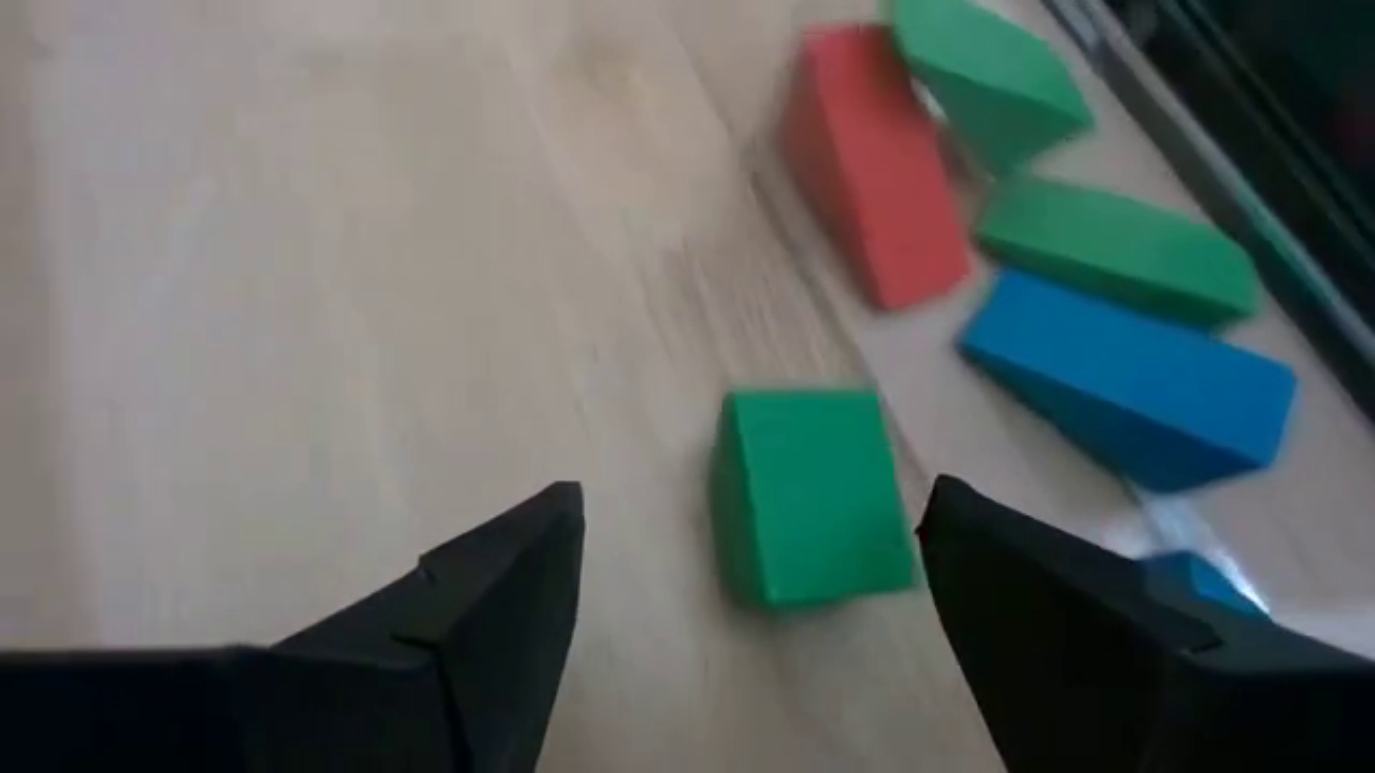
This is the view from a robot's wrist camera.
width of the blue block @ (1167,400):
33mm
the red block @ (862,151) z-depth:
159mm
